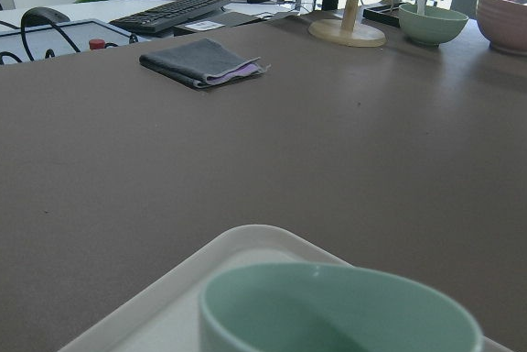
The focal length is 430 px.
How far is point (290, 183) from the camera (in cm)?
36.4
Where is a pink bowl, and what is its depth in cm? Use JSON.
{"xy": [519, 28], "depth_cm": 79.1}
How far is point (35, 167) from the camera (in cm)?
34.3
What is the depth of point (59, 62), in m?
0.543
